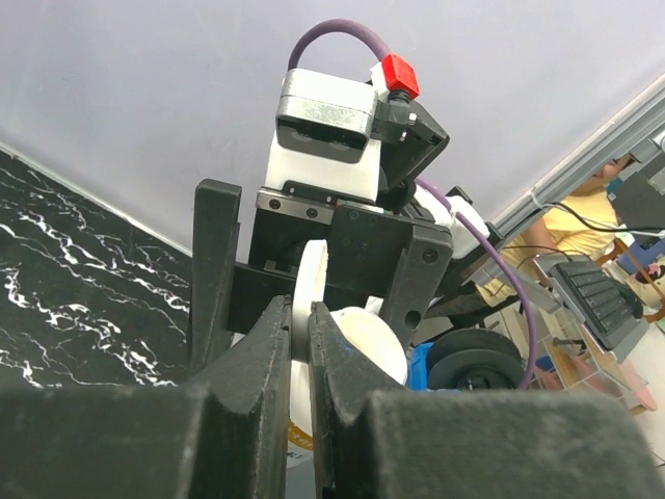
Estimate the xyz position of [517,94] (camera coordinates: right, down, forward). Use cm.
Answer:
(27.9, -23.4, 69.4)

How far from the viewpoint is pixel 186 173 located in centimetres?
78.1

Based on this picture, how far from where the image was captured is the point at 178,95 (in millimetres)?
703

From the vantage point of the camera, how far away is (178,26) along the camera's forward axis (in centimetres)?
64.7

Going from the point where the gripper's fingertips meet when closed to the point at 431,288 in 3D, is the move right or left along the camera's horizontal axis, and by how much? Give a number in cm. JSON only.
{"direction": "right", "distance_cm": 6.0}

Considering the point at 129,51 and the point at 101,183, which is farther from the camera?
the point at 101,183

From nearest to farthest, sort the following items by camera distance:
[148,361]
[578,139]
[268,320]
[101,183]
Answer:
[268,320] < [148,361] < [578,139] < [101,183]

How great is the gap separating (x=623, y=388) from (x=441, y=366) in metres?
1.601

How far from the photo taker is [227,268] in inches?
8.68

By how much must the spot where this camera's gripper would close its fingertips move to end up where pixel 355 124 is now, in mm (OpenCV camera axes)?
(21, -74, 51)

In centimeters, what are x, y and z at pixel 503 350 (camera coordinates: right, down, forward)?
(33.4, 19.9, 89.8)

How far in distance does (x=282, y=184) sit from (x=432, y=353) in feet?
2.672

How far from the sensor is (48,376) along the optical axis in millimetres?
527

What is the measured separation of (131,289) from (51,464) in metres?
0.729

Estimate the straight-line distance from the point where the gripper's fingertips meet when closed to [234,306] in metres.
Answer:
0.106

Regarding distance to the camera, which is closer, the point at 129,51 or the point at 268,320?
the point at 268,320

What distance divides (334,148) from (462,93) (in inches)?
21.46

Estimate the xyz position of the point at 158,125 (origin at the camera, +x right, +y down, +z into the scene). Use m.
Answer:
(-0.291, -0.207, 0.733)

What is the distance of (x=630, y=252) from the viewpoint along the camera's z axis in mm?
2656

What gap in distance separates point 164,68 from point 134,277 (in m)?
0.333

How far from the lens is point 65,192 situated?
0.736 m

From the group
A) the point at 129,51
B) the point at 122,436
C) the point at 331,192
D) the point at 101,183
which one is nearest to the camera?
the point at 122,436

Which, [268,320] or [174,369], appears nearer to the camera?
[268,320]

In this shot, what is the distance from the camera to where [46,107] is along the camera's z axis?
2.370 ft

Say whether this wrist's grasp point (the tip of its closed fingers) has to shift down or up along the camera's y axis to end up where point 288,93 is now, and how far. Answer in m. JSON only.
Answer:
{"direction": "up", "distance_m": 0.088}

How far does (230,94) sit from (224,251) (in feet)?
1.806

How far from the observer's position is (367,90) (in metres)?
0.200
